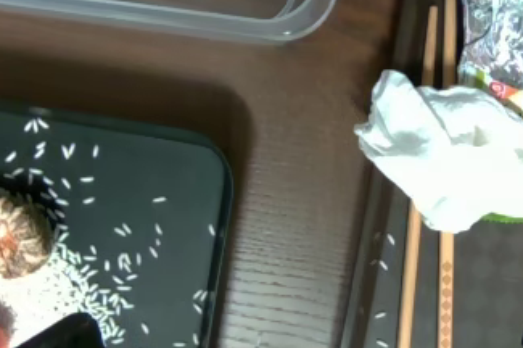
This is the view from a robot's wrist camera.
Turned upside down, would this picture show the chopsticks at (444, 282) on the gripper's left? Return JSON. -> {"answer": "yes"}
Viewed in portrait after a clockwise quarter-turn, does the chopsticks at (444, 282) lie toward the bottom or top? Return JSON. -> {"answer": "bottom"}
